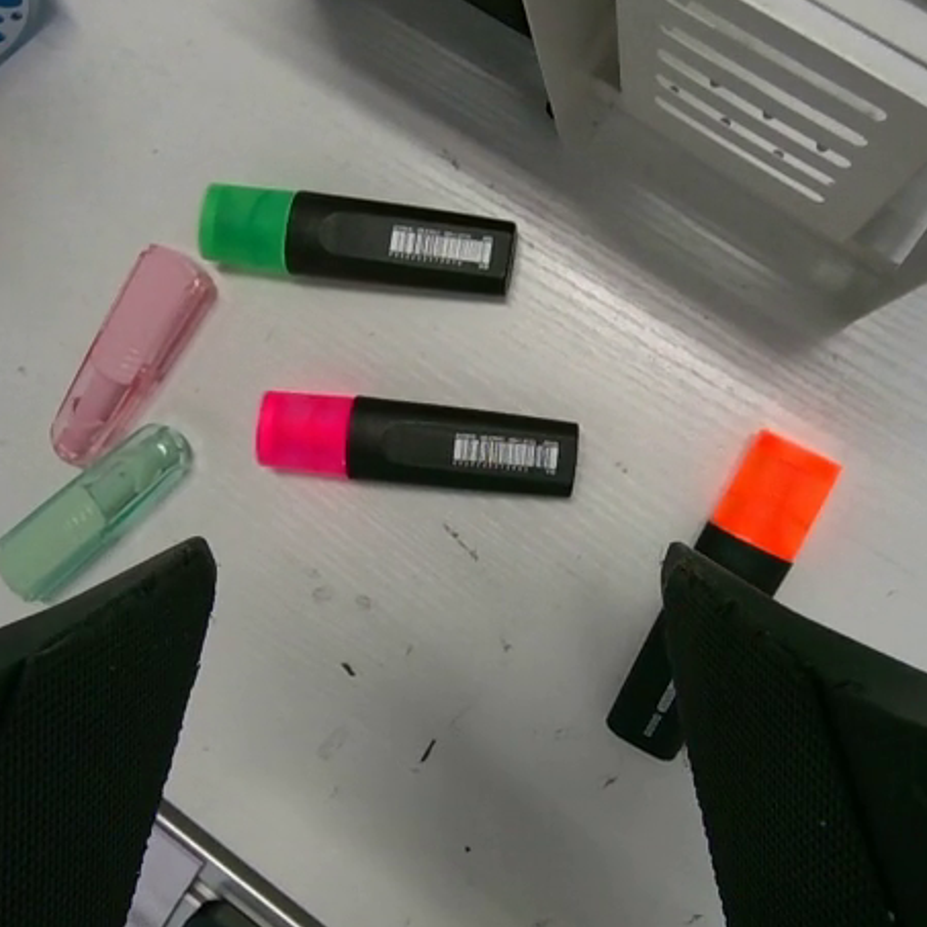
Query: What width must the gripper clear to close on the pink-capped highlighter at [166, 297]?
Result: Best guess: 2.6 cm.
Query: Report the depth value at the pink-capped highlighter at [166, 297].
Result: I'd estimate 27.4 cm.
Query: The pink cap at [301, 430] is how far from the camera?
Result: Maybe 26.1 cm.
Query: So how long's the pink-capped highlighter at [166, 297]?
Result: About 8.5 cm.
